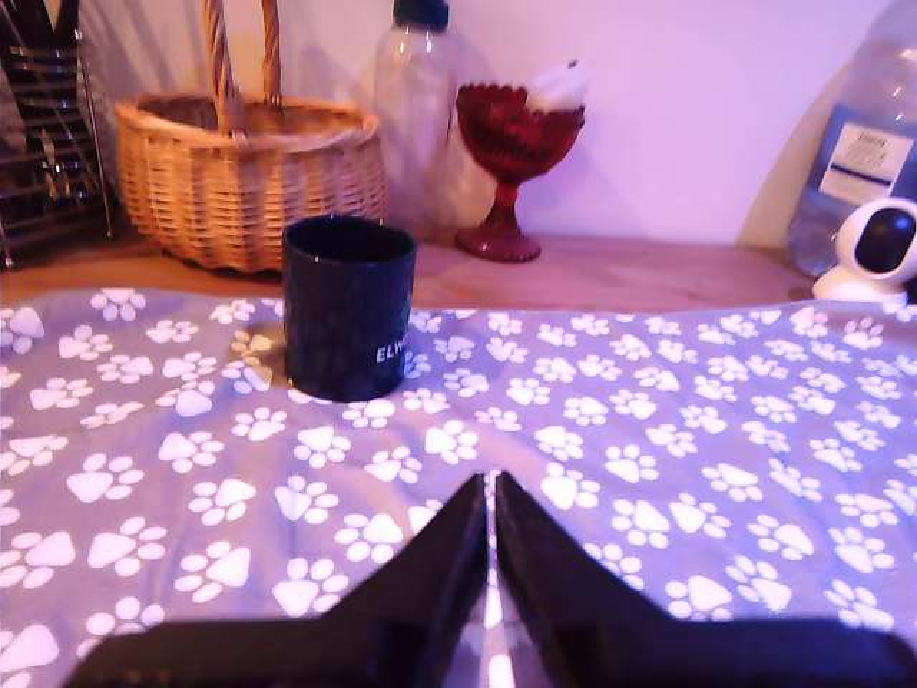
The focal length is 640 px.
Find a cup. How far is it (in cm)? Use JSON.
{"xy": [348, 265], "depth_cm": 36.6}
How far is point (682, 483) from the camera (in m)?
0.382
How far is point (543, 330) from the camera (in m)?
0.528
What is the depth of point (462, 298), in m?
0.569
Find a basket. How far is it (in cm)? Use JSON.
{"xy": [224, 168], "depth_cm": 48.2}
